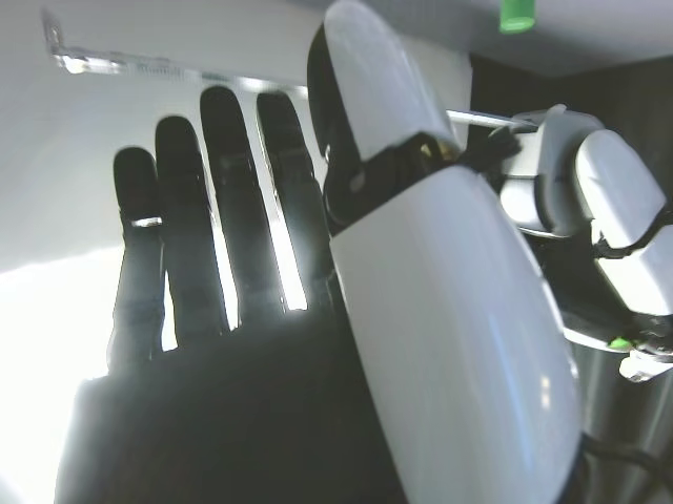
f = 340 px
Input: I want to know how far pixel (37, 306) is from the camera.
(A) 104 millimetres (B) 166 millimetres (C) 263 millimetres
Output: C
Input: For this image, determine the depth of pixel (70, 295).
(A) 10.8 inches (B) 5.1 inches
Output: A
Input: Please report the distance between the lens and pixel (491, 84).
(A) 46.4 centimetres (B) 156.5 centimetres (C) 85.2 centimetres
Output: A
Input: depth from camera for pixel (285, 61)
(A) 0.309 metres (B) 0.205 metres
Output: A
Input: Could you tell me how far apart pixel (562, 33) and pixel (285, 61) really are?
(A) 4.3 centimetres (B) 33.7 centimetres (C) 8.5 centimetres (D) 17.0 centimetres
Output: B
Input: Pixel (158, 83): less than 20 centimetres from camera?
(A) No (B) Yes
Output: A
